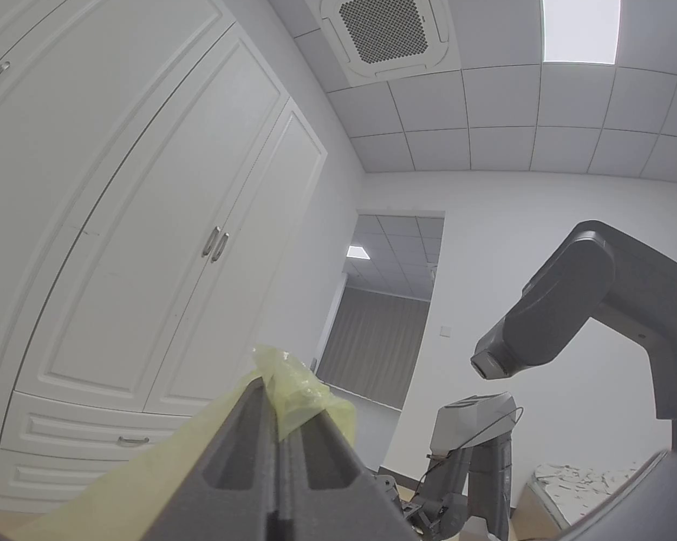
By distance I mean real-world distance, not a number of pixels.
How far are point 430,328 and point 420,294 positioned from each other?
4.734m

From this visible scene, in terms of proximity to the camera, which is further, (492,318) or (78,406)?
(492,318)

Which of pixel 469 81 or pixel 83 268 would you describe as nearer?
pixel 83 268

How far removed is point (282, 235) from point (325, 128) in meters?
1.639

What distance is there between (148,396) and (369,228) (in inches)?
165.04

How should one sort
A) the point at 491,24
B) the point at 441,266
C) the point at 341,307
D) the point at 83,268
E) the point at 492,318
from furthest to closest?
the point at 341,307 → the point at 441,266 → the point at 492,318 → the point at 491,24 → the point at 83,268

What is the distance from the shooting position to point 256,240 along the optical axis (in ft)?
3.411

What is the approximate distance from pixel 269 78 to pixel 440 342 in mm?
2256

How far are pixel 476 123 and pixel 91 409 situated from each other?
2970 mm

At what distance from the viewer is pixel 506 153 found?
93.71 inches

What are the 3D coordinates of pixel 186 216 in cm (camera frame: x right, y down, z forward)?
(-45.1, -15.7, 74.5)

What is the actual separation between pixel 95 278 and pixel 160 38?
2.318 feet

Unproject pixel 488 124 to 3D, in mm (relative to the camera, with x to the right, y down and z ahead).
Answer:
(1337, -1189, 2138)

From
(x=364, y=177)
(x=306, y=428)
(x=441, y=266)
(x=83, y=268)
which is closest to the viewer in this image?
(x=306, y=428)

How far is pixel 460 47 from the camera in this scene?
5.128 feet

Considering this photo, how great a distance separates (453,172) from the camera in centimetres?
284.0

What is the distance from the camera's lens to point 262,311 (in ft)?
3.712

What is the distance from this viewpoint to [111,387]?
1.965 feet

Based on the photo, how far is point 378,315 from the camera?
753.1 centimetres

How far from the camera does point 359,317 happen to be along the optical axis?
7.675 meters

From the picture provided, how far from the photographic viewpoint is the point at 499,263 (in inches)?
93.22

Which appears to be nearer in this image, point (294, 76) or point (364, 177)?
point (294, 76)

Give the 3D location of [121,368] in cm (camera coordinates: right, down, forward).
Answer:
(-59.0, 29.7, 62.3)
